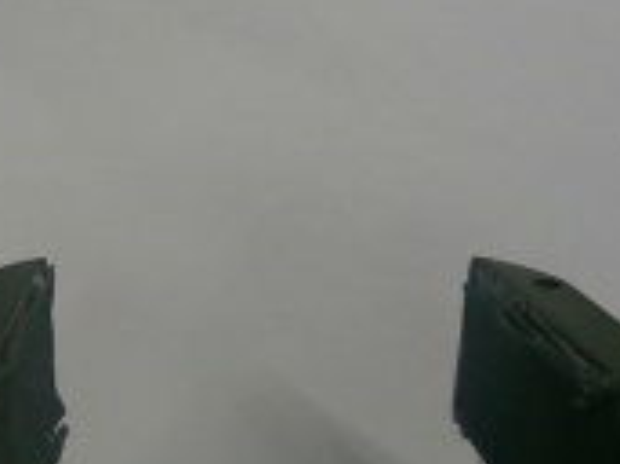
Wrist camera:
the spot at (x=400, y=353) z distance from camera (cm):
14.1
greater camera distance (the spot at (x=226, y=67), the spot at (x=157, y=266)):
spot at (x=226, y=67)
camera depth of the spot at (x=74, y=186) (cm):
15.7
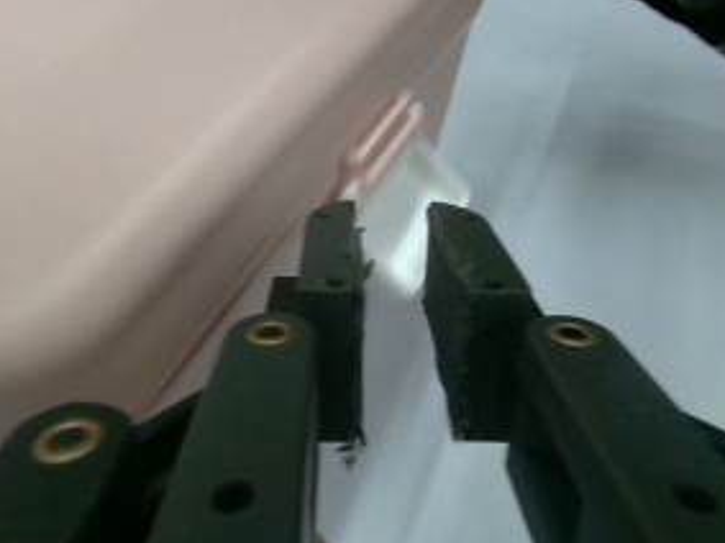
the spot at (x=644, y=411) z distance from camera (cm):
6.1
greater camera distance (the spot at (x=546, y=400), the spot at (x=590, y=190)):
spot at (x=590, y=190)
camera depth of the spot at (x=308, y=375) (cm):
6.7
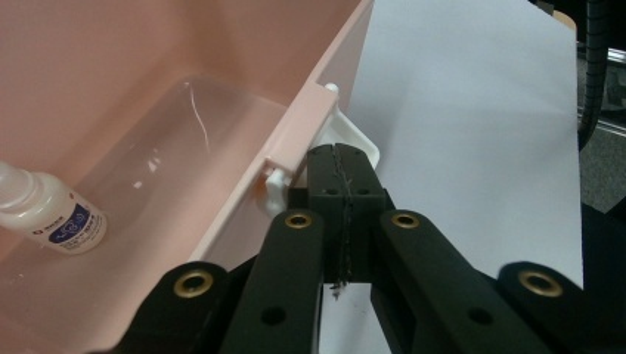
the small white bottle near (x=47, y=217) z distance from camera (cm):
15.7
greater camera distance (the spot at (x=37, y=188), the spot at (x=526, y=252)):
spot at (x=526, y=252)
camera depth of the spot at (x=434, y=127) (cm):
26.1
